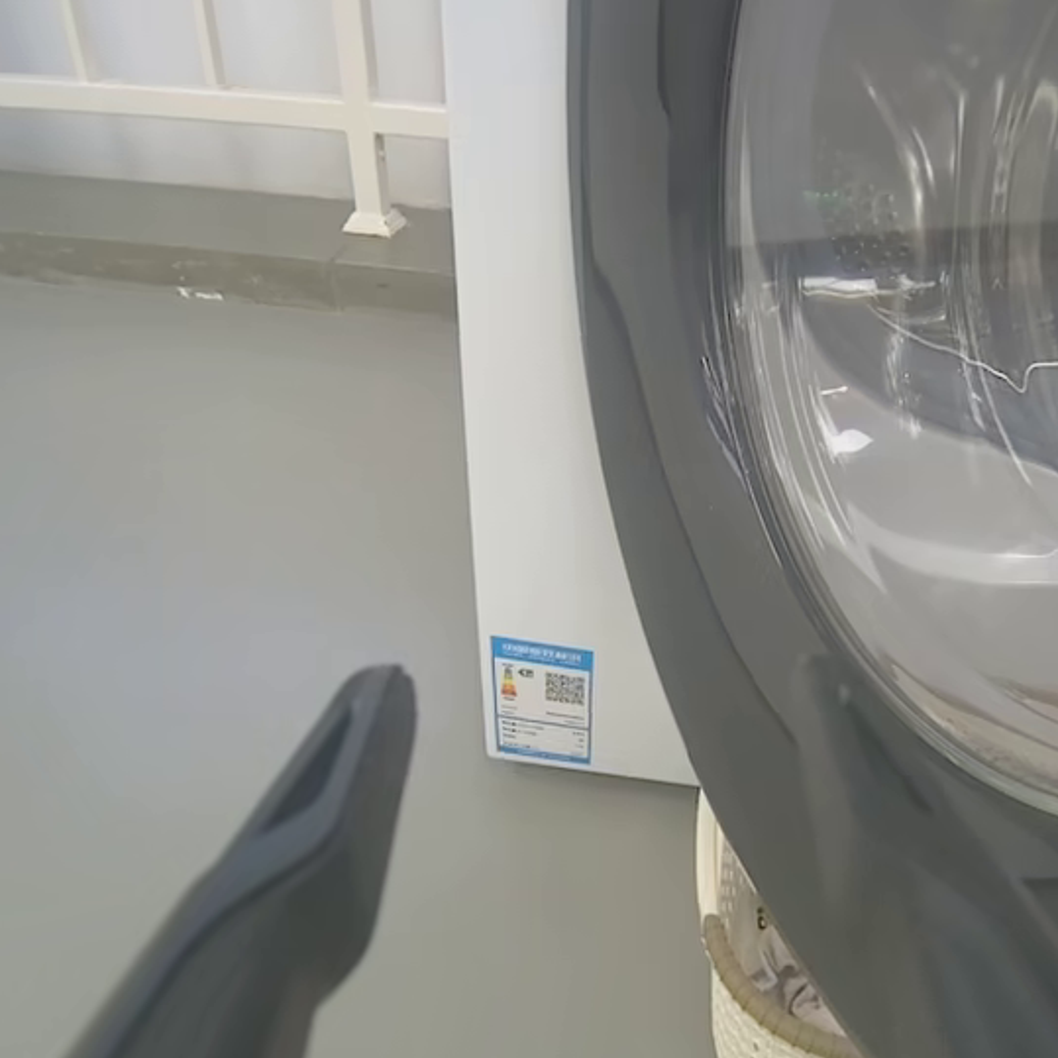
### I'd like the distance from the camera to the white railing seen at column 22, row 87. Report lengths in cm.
Its depth is about 124.9 centimetres.

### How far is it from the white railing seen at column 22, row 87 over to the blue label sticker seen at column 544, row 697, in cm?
Roughly 118.1 centimetres.

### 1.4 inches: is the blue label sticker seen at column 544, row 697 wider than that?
yes

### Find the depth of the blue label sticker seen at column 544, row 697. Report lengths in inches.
The depth is 24.2 inches.

